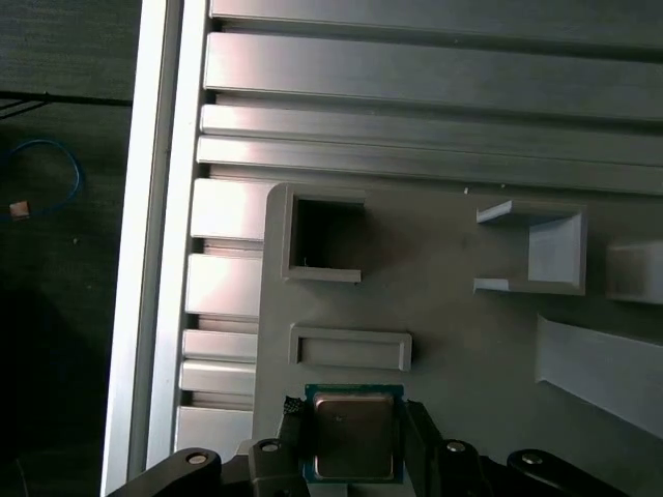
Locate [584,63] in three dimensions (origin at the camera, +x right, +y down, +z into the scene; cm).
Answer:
(13.7, -10.3, 21.9)

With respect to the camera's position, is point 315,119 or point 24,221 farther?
point 24,221

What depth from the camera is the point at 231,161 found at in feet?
0.712

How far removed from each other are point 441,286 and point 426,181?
56 millimetres

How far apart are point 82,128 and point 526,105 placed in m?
1.196

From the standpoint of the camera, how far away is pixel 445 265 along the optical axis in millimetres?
208

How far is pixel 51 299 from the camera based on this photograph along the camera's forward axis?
106.3cm

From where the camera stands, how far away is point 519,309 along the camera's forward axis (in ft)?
0.680

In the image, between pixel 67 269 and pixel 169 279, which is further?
pixel 67 269

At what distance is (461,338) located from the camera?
8.14 inches

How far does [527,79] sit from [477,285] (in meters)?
0.116

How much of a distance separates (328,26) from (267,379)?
0.620 ft

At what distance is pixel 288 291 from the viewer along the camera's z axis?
0.207m

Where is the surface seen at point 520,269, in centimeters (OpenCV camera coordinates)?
(9.6, 0.8, 20.8)

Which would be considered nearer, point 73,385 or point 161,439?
point 161,439

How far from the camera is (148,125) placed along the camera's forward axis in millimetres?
216

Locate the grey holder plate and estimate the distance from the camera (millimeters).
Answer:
[466,343], 207 millimeters

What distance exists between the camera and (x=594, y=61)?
0.219 metres
